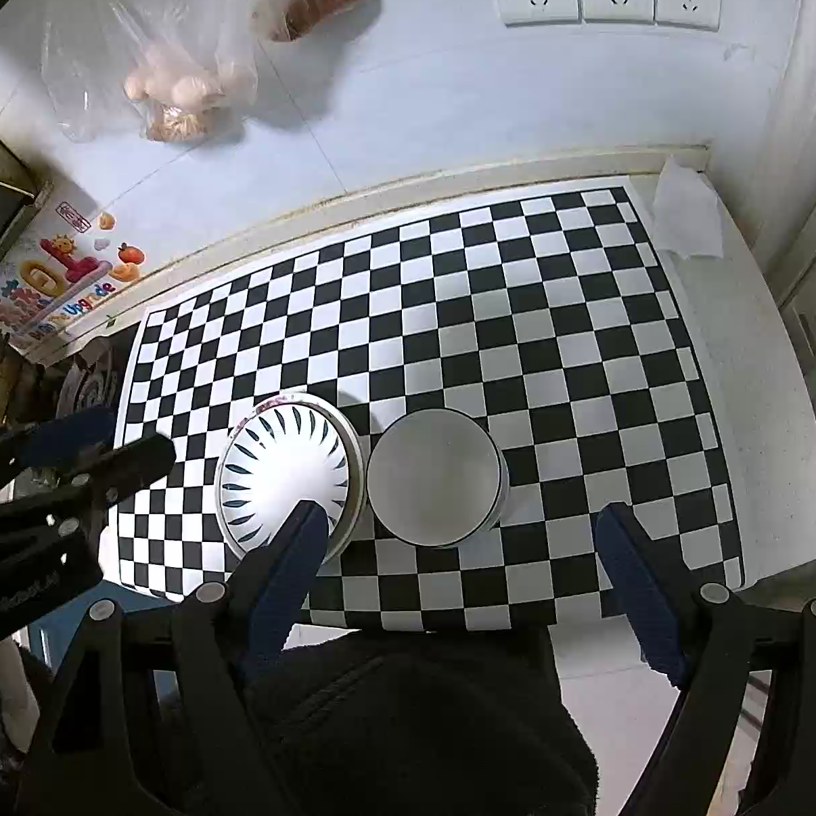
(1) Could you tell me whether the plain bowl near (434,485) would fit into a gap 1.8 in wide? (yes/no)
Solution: No
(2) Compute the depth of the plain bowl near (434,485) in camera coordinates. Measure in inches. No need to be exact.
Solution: Approximately 12 in
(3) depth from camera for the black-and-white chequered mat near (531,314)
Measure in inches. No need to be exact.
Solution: Approximately 17 in
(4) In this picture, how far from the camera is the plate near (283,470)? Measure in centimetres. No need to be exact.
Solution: Approximately 41 cm
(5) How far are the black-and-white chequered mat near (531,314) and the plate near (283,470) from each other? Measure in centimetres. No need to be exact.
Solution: Approximately 31 cm
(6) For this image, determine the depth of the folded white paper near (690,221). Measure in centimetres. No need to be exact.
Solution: Approximately 41 cm
